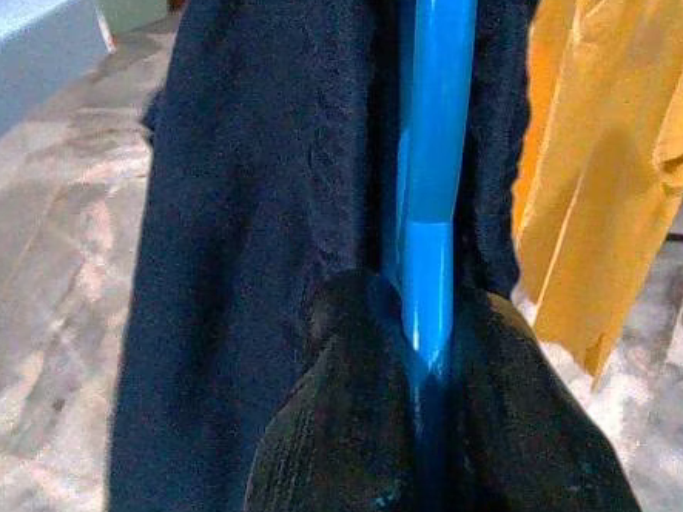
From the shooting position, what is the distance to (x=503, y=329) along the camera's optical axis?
77 mm

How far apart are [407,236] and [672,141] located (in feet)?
2.338

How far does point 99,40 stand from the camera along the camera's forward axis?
0.385 m

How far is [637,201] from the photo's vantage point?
0.784m

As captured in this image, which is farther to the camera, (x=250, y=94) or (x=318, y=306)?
(x=250, y=94)

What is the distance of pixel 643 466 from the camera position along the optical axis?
938 mm

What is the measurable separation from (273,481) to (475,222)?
1.87 inches

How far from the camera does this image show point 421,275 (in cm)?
7.9

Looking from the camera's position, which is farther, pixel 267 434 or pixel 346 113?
pixel 346 113

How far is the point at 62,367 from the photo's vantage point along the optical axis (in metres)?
1.091

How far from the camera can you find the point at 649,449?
96.3cm

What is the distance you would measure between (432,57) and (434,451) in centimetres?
4.6

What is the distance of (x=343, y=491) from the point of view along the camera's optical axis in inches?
2.24

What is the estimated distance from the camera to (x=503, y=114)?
3.52 inches

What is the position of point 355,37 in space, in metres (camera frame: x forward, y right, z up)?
(0.090, 0.002, 0.031)

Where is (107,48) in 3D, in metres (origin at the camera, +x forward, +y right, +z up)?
(0.393, -0.143, 0.127)

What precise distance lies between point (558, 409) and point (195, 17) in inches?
5.23

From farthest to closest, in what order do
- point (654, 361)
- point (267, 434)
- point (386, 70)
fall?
point (654, 361) > point (386, 70) > point (267, 434)

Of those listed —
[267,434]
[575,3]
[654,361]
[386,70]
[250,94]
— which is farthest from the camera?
[654,361]

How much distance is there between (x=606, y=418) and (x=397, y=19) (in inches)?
41.76

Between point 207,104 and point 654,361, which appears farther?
point 654,361

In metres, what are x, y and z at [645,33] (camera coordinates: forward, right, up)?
(0.720, 0.354, 0.260)

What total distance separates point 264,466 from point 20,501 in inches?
39.56
